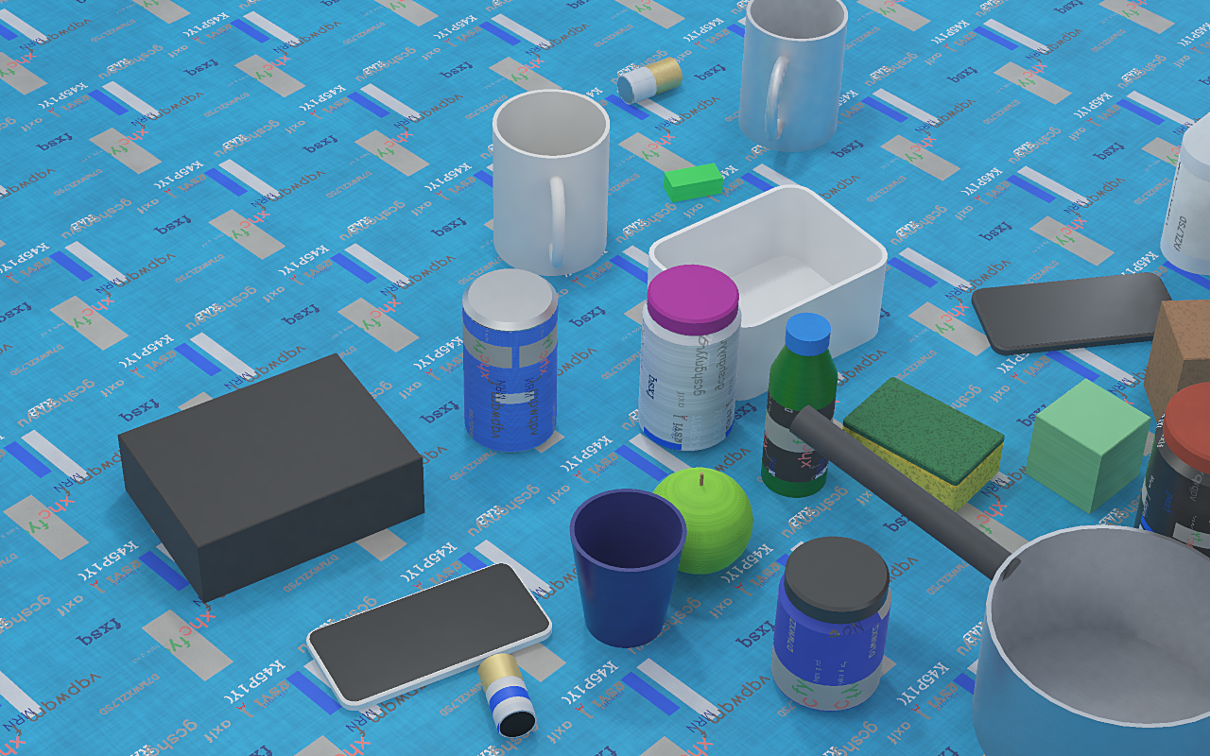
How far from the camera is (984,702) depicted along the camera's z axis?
1579 millimetres

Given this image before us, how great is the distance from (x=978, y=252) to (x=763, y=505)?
0.340 metres

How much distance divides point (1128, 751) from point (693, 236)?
55.9cm

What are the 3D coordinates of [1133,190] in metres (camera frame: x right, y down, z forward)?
(0.429, -0.152, 2.045)

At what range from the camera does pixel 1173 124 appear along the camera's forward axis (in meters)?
2.115

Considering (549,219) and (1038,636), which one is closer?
(1038,636)

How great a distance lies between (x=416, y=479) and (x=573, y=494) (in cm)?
11.6

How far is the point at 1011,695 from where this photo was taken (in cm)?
153.5

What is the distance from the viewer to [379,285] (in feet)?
6.339

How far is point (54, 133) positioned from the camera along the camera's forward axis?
2069mm

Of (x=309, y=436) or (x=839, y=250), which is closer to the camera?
(x=309, y=436)

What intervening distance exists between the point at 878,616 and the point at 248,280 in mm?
613

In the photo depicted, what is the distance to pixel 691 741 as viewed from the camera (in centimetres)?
160.0

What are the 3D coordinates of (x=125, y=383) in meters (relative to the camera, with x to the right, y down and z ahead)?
(-0.350, 0.004, 1.842)

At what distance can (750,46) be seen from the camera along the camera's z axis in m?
2.033

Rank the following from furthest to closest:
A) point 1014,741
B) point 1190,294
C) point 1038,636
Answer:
1. point 1190,294
2. point 1038,636
3. point 1014,741

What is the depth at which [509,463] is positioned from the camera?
1.788 meters

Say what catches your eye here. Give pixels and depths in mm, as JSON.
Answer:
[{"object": "jar", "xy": [689, 357], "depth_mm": 1735}, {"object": "block", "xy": [693, 182], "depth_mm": 2013}]
